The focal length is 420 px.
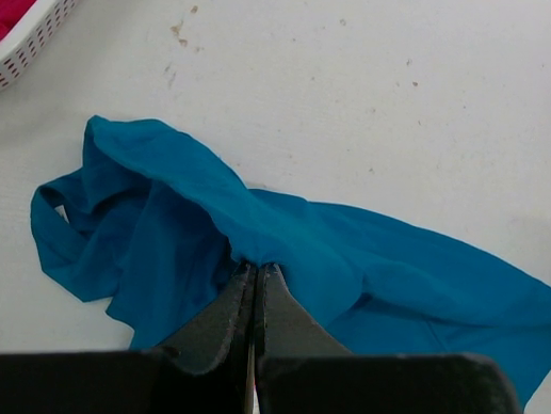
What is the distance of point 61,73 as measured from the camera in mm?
350

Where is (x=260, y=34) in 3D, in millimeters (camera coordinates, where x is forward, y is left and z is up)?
(416, 15, 175)

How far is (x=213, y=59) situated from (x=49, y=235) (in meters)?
0.213

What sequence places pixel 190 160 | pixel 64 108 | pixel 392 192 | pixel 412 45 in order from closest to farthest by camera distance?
pixel 190 160 → pixel 64 108 → pixel 392 192 → pixel 412 45

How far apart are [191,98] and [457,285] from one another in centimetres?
32.5

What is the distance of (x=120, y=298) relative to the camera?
32.0 centimetres

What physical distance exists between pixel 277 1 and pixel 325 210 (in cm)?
22.6

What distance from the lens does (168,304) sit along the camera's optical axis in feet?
1.008

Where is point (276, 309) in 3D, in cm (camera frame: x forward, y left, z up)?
(9.7, 0.0, -2.4)

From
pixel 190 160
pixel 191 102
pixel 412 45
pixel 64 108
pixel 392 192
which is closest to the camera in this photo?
pixel 190 160

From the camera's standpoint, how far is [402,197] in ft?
1.435

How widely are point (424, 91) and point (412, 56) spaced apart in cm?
4.4

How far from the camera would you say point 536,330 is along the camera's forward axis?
1.497 ft

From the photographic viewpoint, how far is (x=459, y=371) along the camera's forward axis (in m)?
0.033

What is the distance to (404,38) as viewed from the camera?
0.475 metres

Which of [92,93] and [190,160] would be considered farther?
[92,93]

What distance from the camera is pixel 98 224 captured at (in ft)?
1.058

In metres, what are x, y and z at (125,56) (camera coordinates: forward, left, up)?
(0.369, 0.135, 0.135)

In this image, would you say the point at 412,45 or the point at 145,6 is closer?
the point at 145,6

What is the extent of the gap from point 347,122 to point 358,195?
3.09 inches

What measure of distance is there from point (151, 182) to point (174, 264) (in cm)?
6.4

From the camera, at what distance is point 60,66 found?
1.151ft

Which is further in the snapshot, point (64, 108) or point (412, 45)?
point (412, 45)
